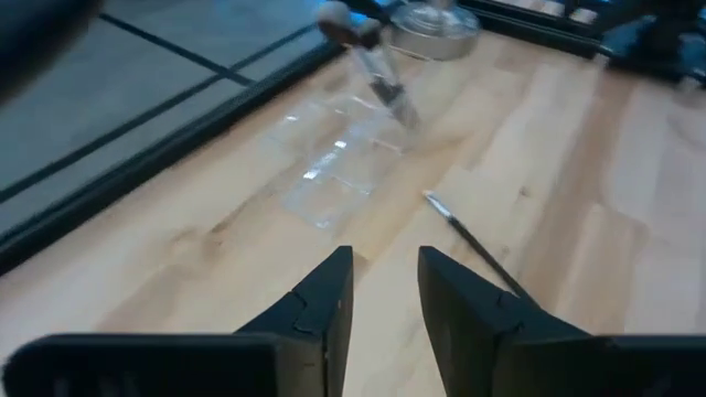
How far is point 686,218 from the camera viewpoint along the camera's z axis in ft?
1.06

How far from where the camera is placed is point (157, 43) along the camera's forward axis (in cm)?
234.5

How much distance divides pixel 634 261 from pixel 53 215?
19.38 inches

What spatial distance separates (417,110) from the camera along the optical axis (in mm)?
431

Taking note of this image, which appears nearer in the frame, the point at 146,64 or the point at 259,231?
the point at 259,231

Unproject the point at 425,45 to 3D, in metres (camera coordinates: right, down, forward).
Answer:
(0.100, -0.222, 0.507)

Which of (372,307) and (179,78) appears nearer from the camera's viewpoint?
(372,307)

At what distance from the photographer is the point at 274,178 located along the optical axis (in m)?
0.35

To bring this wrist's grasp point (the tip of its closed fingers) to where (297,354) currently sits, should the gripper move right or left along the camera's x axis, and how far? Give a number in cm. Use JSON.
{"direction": "left", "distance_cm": 1.7}

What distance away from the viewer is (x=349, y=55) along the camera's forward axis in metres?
0.52

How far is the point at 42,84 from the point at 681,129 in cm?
270.9

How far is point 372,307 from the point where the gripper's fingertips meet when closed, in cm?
16.6

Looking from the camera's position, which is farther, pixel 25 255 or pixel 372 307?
pixel 25 255

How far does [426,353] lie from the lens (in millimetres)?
244

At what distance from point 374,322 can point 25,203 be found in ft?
5.82

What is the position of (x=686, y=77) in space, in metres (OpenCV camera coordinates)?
(0.431, -0.162, 0.460)

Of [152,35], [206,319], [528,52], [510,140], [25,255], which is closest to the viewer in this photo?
[206,319]

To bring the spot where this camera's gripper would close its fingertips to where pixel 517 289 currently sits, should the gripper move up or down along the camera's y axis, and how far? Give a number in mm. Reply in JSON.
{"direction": "down", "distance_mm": 49}

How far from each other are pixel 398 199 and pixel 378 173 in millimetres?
37

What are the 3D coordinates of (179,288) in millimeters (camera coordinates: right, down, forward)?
(-135, 67, 273)

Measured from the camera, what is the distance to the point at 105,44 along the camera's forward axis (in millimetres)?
2310

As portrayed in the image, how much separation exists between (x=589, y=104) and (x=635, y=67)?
0.418ft

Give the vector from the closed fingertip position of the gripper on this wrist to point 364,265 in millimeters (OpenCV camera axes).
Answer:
(-3, 32, 179)

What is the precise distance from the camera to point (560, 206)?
333 mm

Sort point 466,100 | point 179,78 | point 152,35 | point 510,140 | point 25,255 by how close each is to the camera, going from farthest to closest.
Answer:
point 152,35 → point 179,78 → point 466,100 → point 510,140 → point 25,255

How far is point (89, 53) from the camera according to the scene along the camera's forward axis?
87.72 inches

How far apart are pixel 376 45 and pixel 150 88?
2.09m
